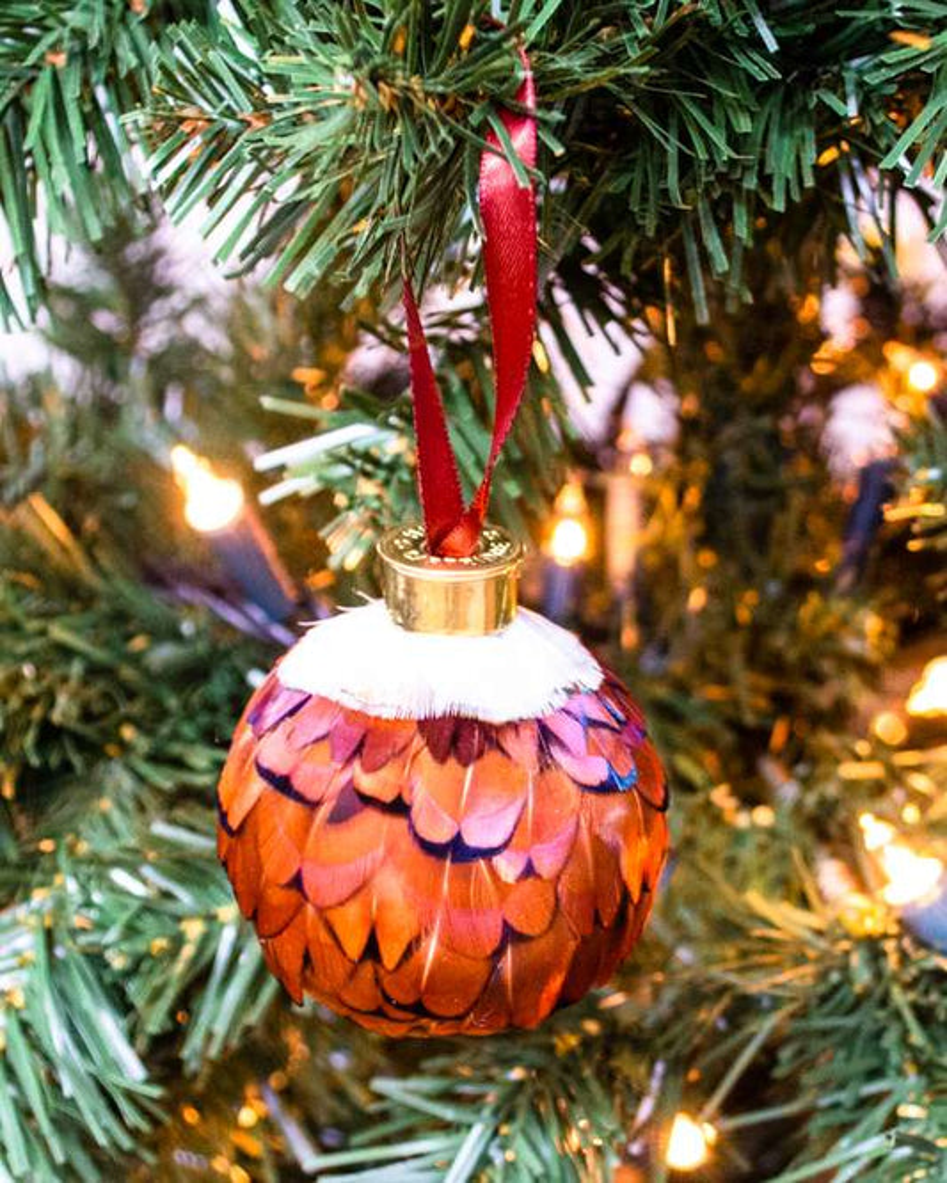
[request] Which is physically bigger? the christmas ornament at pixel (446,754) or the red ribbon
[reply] christmas ornament
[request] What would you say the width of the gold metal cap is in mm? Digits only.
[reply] 22
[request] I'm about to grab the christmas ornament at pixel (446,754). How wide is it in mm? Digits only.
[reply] 68
